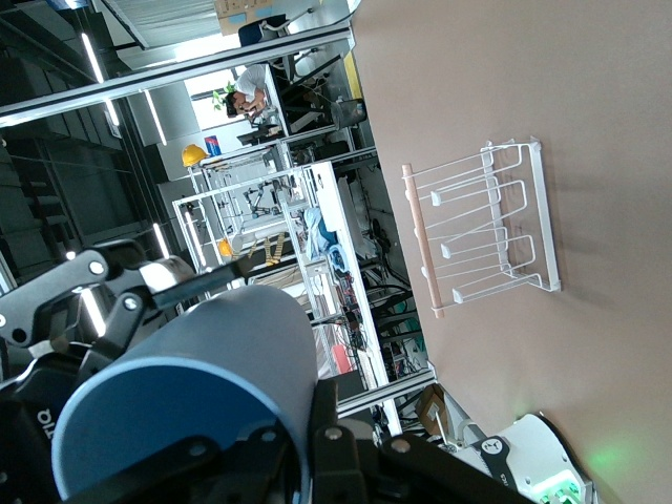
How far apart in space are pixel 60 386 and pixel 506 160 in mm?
639

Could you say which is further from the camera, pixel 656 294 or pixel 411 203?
pixel 411 203

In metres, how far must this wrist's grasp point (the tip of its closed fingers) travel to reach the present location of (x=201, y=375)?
0.052

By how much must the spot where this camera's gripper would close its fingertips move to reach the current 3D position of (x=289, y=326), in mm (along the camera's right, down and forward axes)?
(-9, -31, 0)

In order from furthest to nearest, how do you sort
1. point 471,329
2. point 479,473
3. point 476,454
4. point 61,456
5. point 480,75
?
point 471,329 > point 476,454 > point 480,75 > point 61,456 > point 479,473

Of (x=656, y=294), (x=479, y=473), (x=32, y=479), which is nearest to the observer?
(x=479, y=473)

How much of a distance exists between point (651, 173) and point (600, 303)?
19.8 cm

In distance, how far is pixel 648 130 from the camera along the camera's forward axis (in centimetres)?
40.4

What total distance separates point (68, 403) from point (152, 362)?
3.7cm

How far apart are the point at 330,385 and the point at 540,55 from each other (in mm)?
538

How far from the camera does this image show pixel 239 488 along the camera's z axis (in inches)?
3.45

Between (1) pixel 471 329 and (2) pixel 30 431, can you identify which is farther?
(1) pixel 471 329

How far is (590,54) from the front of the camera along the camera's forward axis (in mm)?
442

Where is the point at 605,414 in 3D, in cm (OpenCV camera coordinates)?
(39.7, 23.9, 59.9)

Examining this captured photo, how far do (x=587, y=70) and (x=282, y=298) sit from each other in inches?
18.25

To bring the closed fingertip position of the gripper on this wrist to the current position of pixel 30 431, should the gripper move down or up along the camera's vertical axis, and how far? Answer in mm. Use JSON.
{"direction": "down", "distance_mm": 36}

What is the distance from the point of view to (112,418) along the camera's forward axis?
0.143 metres

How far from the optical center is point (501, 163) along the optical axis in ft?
2.184

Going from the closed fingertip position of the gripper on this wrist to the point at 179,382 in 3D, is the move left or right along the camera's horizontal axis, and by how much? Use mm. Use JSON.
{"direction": "left", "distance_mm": 56}

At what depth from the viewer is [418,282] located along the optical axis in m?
1.280

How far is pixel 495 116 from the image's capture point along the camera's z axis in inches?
25.41

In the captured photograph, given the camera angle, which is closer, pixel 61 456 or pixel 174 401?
pixel 61 456

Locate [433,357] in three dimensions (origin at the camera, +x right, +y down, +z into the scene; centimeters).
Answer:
(32.4, 35.7, 139.3)

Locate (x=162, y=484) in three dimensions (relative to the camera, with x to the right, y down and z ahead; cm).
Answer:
(-4.2, 5.5, 9.6)

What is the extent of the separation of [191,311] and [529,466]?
77.8cm

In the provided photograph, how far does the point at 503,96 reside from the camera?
60.7cm

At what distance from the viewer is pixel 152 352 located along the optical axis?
11.7 cm
